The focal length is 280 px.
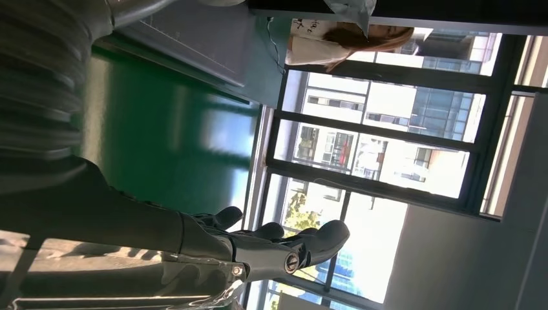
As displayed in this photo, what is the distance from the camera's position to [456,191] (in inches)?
97.20

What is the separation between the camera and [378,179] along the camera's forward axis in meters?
2.750

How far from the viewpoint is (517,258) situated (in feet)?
7.155

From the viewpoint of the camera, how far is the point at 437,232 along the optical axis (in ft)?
7.993

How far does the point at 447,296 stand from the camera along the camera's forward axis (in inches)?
93.56

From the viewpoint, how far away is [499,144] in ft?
7.613

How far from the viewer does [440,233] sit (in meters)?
2.429

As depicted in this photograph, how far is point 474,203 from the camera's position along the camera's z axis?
2.394m

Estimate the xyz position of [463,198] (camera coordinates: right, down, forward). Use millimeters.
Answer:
(1689, 356, 2441)

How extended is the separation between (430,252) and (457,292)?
1.201ft

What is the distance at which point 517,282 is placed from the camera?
2.177m

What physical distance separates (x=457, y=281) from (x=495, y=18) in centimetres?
264.0

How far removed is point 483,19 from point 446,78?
8.137ft

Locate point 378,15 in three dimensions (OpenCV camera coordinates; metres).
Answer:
(0.179, -0.242, 0.468)

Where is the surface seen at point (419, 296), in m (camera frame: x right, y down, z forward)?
(1.315, 1.241, 2.469)
